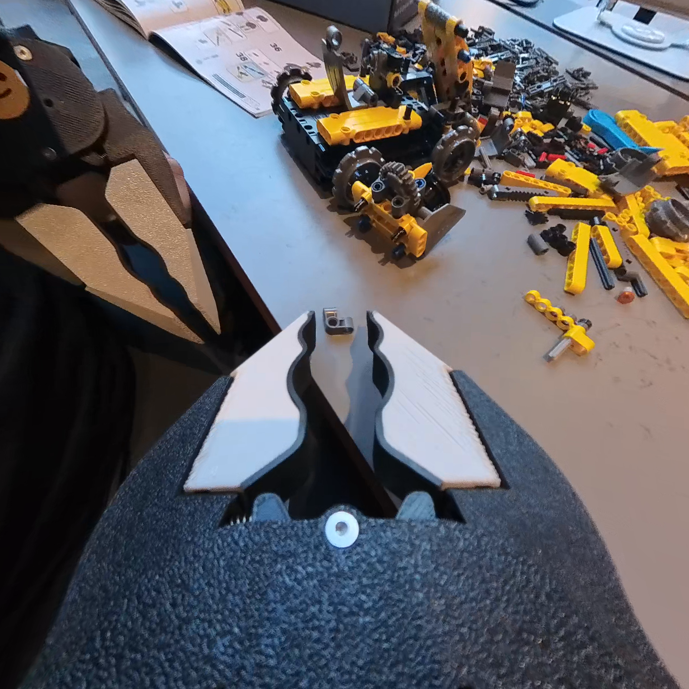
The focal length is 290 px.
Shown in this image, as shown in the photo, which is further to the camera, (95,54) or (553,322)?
(95,54)

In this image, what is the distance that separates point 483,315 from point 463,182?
132 millimetres

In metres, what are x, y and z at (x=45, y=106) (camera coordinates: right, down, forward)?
(-0.142, -0.113, 0.137)

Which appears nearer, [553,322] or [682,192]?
[553,322]

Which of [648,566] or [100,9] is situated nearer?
[648,566]

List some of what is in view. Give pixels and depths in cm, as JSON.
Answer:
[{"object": "small grey connector", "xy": [337, 321], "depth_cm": 16.0}, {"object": "table", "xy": [556, 416], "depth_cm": 15.2}]

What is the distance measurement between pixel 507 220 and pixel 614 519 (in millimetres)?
198

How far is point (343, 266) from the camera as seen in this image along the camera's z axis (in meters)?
0.188

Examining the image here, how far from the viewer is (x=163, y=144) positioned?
0.752ft

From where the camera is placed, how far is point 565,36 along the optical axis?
433 mm

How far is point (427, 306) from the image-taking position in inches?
7.02

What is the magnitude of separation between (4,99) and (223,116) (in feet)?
0.525

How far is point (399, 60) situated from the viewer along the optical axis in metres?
0.191

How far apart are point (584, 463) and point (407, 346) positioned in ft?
0.378

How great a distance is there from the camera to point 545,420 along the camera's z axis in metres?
0.151

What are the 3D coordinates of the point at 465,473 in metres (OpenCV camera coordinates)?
(0.027, 0.029, 0.065)

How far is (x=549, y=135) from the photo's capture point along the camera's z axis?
275 millimetres

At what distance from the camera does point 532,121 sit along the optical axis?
0.955 feet
